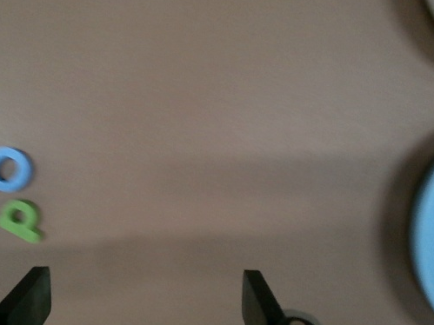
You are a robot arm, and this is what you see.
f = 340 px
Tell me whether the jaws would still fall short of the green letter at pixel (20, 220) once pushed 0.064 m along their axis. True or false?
True
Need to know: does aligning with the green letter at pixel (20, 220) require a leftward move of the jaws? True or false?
True
